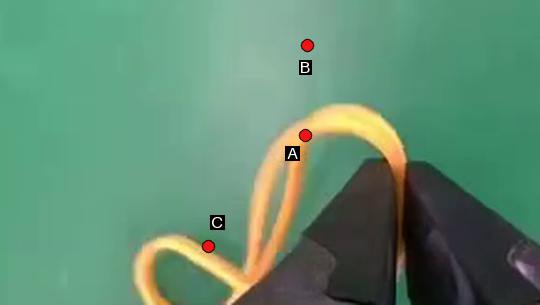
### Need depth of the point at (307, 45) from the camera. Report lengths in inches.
6 in

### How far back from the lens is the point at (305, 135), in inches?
6 in

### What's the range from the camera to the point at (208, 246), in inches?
6 in

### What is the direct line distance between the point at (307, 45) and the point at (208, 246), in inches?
2 in

